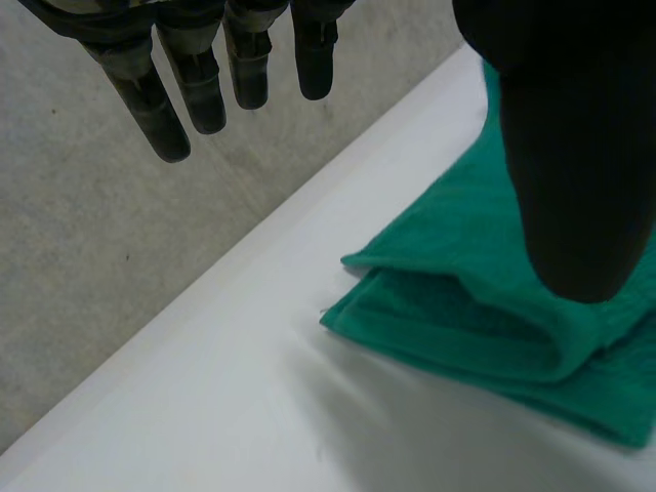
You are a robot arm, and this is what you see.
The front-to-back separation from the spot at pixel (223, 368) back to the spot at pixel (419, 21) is 414 mm.
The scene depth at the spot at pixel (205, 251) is 678 mm.
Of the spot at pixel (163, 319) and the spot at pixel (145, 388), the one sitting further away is the spot at pixel (163, 319).
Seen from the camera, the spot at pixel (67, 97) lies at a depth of 571 mm.
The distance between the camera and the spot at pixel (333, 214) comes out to 517 mm.
